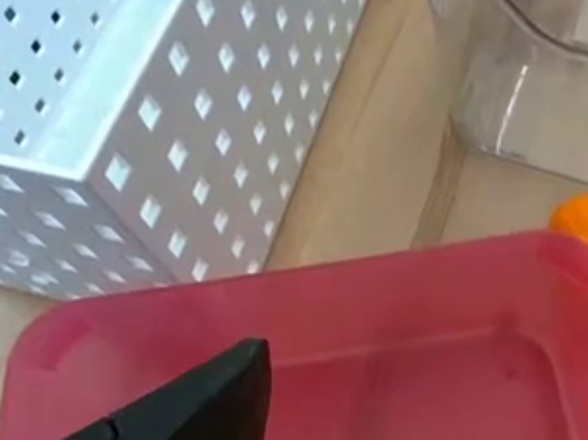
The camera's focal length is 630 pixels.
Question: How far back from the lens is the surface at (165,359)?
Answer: Somewhere near 9.9 inches.

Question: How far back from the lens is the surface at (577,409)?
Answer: Somewhere near 8.5 inches.

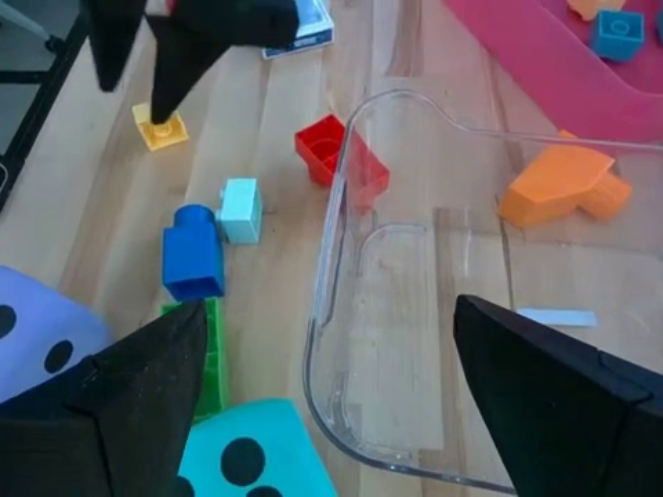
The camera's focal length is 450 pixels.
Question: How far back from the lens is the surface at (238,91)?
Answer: Somewhere near 14.8 inches.

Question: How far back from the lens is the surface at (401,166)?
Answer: Somewhere near 11.2 inches.

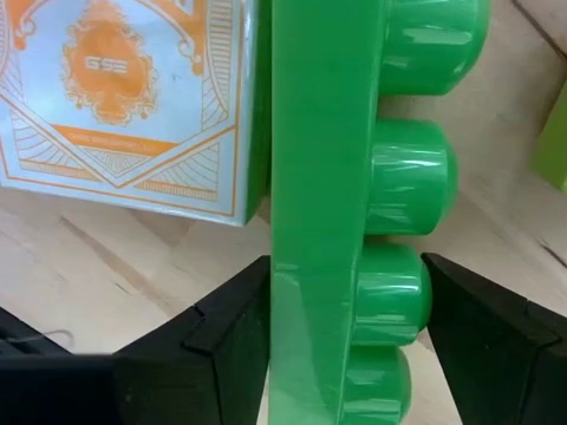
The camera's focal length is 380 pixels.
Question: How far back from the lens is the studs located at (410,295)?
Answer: Somewhere near 3.2 inches.

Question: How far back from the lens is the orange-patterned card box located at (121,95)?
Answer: Somewhere near 3.2 inches.

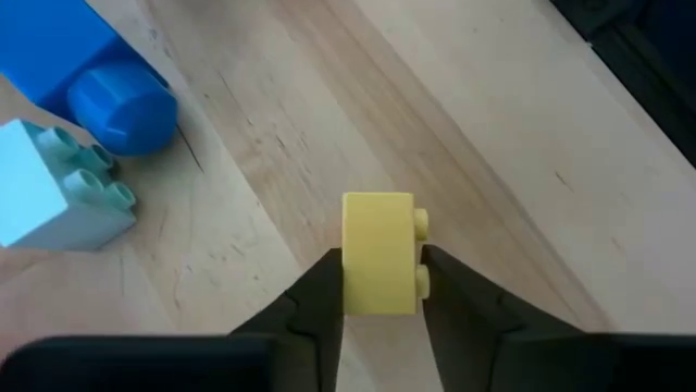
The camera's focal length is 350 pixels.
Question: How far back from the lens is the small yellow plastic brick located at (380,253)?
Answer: Somewhere near 3.6 inches.

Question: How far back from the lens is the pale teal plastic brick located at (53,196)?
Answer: Somewhere near 3.7 inches.

